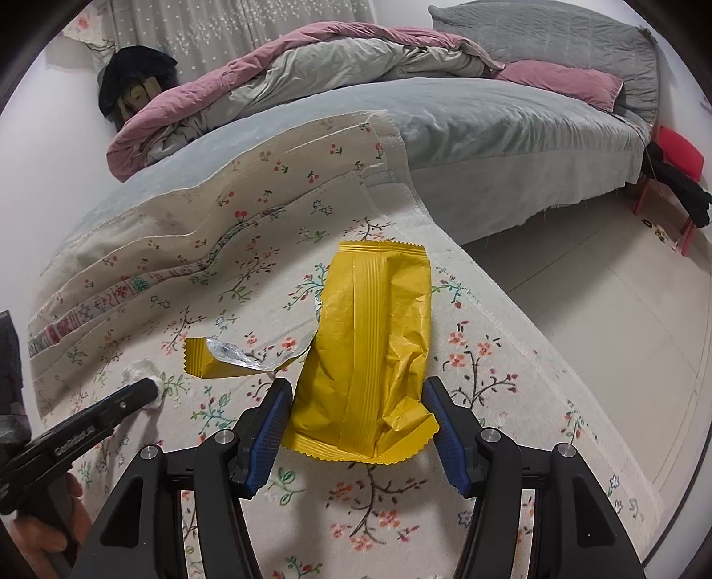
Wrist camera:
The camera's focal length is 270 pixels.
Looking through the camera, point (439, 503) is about 0.112 metres away.
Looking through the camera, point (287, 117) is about 0.356 metres away.
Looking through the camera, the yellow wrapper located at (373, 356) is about 0.107 metres away.
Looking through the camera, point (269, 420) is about 0.082 metres away.
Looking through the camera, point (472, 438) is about 0.071 metres away.
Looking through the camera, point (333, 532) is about 0.111 metres away.
